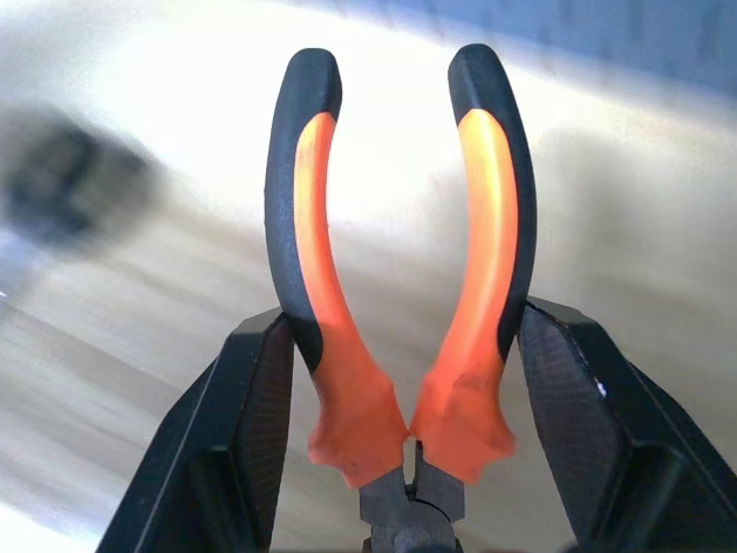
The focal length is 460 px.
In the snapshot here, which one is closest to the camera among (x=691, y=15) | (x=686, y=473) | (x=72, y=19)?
(x=686, y=473)

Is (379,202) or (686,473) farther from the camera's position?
(379,202)

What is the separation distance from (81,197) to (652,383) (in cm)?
21.2

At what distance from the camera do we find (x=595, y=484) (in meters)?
0.07

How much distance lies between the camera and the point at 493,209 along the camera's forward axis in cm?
8.7

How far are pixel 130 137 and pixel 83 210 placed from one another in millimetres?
38

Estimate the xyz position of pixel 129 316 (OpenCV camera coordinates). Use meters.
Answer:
(-0.092, 0.016, 0.176)

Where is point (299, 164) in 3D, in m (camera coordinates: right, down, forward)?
(-0.013, -0.021, 0.086)

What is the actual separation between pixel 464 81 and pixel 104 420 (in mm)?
162

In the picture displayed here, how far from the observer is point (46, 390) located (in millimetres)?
169

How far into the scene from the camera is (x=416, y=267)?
17.1 cm

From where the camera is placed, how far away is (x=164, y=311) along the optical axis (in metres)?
0.18

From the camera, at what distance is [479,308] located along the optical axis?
87 millimetres

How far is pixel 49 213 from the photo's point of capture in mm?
192

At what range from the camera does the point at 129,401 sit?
16.6 cm

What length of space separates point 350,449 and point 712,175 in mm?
177

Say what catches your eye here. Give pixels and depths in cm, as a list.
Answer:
- orange-and-black-handled pliers (472, 300): 8.9 cm

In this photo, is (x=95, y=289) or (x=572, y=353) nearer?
(x=572, y=353)
